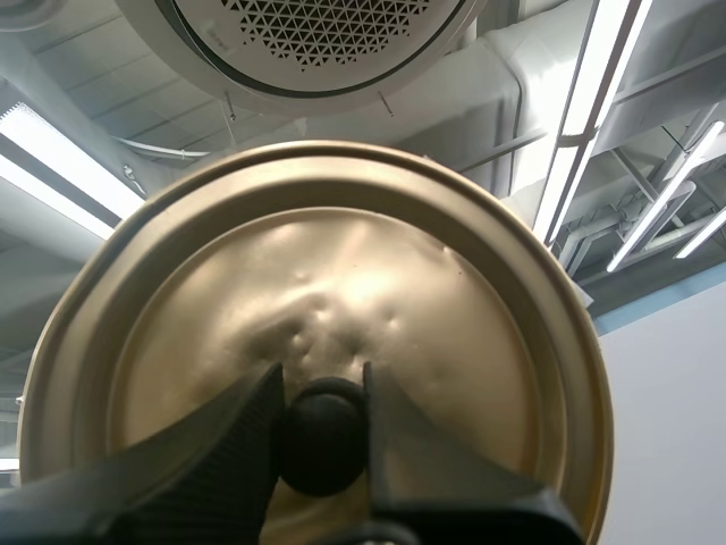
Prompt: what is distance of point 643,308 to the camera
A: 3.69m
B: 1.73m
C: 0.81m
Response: A

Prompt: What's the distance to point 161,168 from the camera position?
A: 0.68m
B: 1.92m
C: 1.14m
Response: B

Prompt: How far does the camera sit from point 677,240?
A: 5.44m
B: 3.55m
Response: B

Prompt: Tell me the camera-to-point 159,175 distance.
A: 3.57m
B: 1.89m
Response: B

